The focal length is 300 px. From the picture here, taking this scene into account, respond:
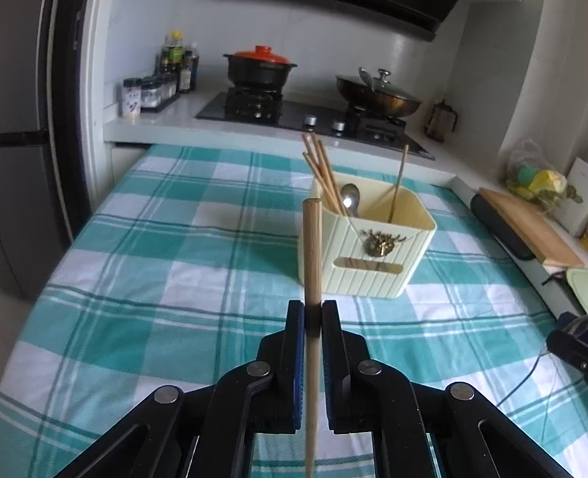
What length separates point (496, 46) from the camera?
2.606 ft

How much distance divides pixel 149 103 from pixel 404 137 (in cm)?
87.7

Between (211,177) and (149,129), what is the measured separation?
0.257m

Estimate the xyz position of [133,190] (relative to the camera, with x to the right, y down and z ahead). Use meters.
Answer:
(-0.317, -0.093, 0.522)

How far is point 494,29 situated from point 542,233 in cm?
89.6

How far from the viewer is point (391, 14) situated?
900 mm

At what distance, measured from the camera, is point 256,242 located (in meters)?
0.468

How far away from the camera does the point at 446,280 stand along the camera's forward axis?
18.60 inches

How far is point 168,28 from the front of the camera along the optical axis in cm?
88.0

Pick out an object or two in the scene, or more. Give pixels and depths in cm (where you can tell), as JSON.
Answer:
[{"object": "cream ribbed utensil holder", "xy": [360, 247], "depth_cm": 35.9}, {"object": "wok", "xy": [377, 95], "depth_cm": 82.9}, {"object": "metal spoon", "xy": [351, 196], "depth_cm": 43.6}, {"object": "red-lidded pot", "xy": [259, 66], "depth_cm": 80.4}, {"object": "single chopstick", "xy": [398, 184], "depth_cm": 44.3}, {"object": "wooden chopstick", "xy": [312, 252]}]

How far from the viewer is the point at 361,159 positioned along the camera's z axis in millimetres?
767

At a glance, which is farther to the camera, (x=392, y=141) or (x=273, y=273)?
(x=392, y=141)

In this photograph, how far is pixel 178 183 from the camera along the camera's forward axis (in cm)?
57.2

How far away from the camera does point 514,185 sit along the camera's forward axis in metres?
0.823

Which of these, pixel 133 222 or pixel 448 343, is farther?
pixel 133 222

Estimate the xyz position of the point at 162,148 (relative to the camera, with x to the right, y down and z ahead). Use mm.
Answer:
(-335, -226, 683)

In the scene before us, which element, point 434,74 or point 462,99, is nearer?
point 462,99

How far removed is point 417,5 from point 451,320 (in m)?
1.149
